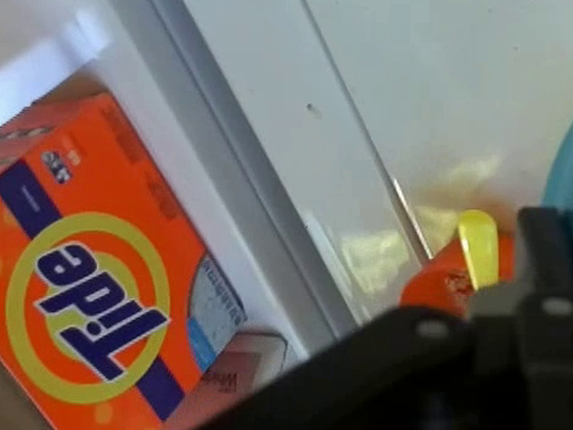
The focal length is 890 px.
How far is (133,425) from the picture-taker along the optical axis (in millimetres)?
661

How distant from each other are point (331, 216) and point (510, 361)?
1.660 ft

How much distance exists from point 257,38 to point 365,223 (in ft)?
0.48

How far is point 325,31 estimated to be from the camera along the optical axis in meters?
0.53

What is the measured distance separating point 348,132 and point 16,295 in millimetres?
236

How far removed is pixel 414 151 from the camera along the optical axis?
54.7cm

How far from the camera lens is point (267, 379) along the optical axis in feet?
2.39

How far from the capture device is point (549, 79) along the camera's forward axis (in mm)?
463

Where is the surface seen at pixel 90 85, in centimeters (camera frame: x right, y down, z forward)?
(-14.2, -9.5, 67.4)

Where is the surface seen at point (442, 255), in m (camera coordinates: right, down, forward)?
(0.098, 0.025, 0.553)

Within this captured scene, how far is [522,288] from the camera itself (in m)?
0.15

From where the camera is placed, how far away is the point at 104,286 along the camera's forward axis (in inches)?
25.56

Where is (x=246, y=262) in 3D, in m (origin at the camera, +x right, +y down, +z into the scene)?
(-0.030, 0.036, 0.705)

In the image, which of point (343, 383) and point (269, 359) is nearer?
point (343, 383)

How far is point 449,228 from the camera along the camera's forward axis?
22.44 inches

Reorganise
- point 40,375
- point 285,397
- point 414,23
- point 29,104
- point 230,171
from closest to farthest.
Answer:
point 285,397, point 414,23, point 40,375, point 230,171, point 29,104

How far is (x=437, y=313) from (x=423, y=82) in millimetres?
402

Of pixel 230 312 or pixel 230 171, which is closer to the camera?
pixel 230 171

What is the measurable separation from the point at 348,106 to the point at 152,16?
6.43 inches

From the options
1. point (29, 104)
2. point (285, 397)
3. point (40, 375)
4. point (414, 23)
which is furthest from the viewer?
point (29, 104)

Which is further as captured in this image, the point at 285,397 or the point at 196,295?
the point at 196,295

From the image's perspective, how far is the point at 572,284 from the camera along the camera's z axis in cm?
13.3

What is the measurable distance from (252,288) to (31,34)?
0.25 meters
